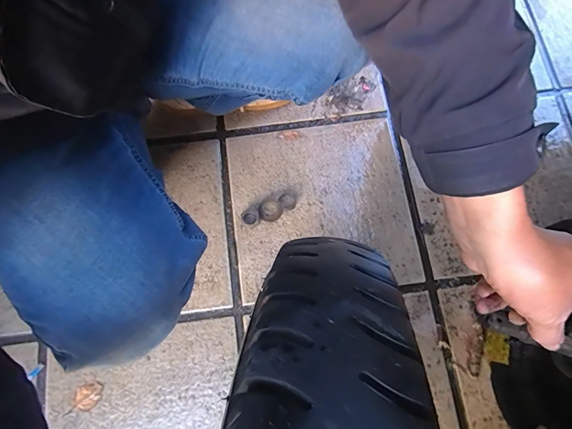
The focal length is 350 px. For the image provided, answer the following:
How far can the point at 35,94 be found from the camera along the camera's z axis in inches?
7.54

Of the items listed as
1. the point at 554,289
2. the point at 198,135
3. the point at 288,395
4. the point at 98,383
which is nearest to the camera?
the point at 288,395

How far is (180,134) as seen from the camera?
0.67 meters

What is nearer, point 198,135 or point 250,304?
point 250,304

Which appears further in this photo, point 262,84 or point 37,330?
point 262,84

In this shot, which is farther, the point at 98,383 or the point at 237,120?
the point at 237,120

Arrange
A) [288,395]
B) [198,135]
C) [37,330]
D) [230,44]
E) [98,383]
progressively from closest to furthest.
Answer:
1. [288,395]
2. [37,330]
3. [230,44]
4. [98,383]
5. [198,135]

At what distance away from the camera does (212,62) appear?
35.8 centimetres

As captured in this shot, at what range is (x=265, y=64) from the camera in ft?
1.08

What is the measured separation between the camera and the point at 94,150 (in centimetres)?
33.3

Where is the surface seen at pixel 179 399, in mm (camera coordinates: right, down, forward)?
(-172, 297, 550)

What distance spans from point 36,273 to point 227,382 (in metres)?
0.40

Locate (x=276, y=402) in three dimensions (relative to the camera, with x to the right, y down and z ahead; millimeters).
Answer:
(-4, 76, 140)

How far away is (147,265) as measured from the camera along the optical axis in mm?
271

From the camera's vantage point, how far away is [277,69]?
32.8cm

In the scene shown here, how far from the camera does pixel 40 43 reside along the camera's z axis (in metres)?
0.18

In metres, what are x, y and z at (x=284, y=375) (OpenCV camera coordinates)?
(-0.001, 0.069, 0.148)

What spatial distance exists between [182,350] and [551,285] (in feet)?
1.67

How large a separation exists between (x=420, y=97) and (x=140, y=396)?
58.4cm

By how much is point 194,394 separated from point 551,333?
48.9 centimetres

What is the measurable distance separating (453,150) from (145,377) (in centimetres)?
55.7

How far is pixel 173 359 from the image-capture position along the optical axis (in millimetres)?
563

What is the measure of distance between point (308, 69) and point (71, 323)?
11.30 inches
